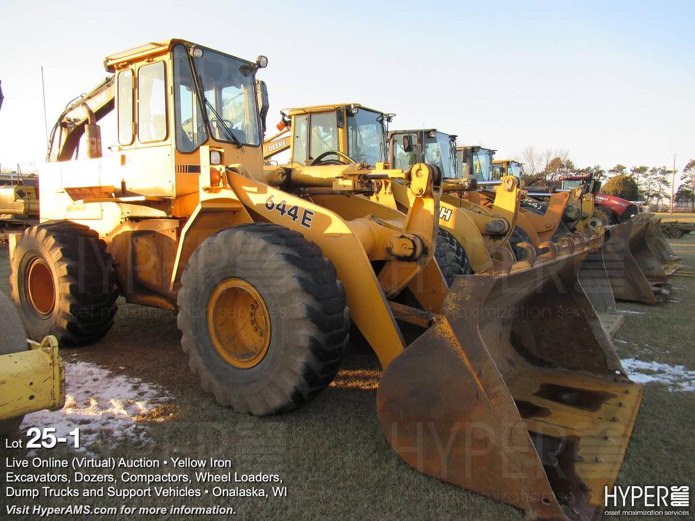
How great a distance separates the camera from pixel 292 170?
5590 millimetres

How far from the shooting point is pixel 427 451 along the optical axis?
9.27 feet

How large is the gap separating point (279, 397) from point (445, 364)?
118 cm

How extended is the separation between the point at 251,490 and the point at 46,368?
122 centimetres

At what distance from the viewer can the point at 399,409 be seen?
2908 millimetres

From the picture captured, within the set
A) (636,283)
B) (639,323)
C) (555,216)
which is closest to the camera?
(639,323)

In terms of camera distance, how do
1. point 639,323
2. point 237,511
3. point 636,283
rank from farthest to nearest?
point 636,283 > point 639,323 > point 237,511

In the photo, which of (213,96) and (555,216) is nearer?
(213,96)

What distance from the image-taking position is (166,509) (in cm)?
262

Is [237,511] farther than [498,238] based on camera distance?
No

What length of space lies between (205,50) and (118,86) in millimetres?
984

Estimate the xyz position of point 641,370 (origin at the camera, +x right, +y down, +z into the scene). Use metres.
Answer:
(2.68, 1.01, 4.69)

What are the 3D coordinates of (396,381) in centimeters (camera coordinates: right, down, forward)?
(28, 69, 292)

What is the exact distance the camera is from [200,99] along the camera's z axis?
15.2 ft

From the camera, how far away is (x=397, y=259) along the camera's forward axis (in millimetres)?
4148

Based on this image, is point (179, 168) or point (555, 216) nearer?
point (179, 168)

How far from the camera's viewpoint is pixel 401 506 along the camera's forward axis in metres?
2.60

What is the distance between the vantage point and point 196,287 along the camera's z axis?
3.84m

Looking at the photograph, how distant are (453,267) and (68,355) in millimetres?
3857

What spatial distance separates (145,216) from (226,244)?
1.80 m

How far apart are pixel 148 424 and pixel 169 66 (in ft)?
9.98

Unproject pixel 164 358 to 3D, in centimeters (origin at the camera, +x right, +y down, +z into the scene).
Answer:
(-174, 93, 488)

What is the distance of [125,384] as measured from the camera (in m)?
4.19
